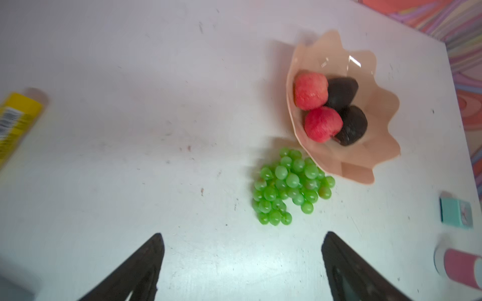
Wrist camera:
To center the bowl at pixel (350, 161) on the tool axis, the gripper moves 8 in to the right and 3 in down.
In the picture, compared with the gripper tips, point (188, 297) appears lower.
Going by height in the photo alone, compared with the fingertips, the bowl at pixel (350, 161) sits higher.
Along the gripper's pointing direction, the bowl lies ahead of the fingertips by 8 in.
